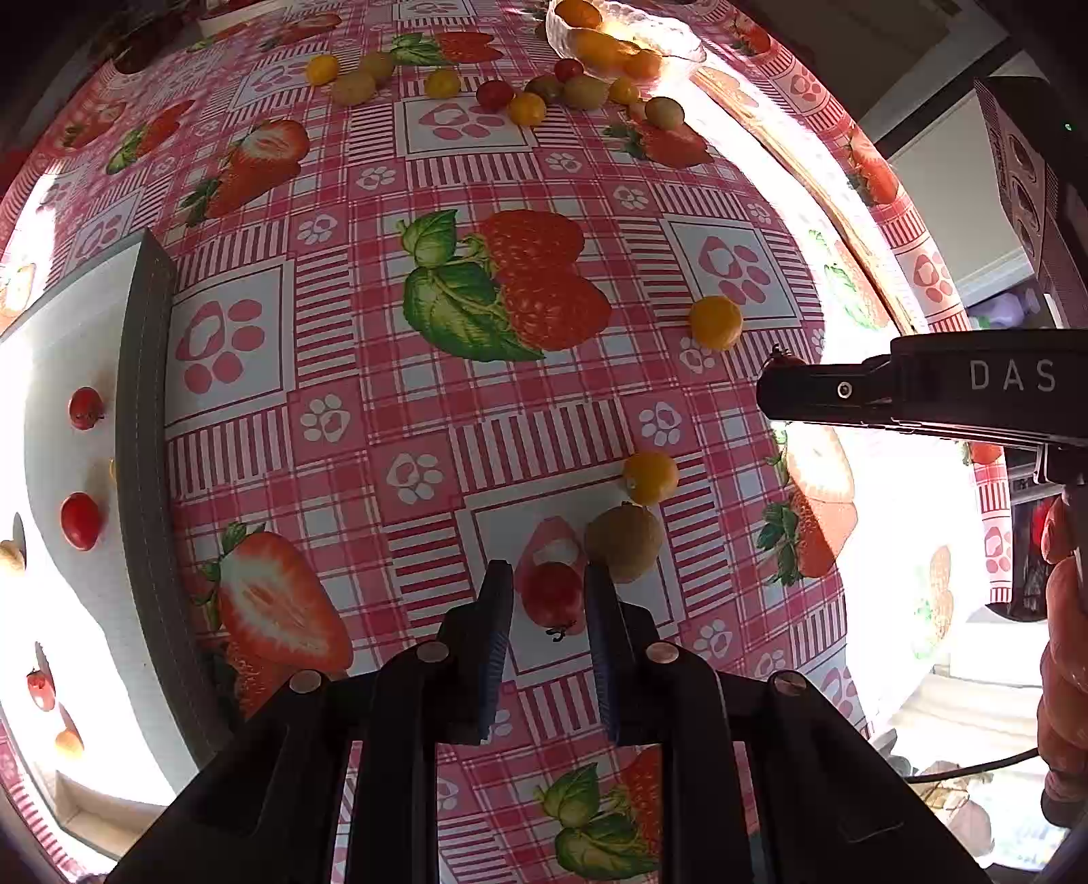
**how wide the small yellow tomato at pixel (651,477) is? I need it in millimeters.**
20

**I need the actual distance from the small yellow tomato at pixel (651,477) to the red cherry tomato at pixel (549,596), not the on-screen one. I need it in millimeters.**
55

